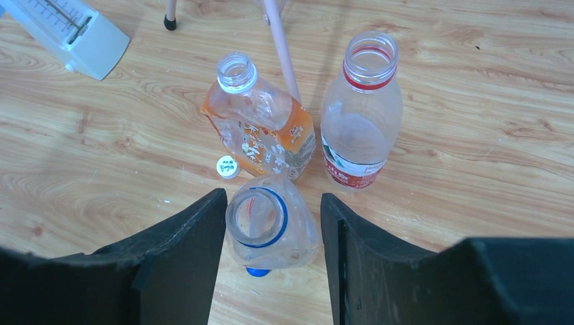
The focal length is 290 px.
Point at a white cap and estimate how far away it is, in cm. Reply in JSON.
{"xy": [228, 167], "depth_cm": 38.6}
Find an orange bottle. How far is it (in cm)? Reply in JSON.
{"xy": [262, 122], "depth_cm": 24.9}
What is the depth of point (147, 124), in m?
0.443
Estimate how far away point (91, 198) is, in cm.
41.6
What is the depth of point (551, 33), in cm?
39.3
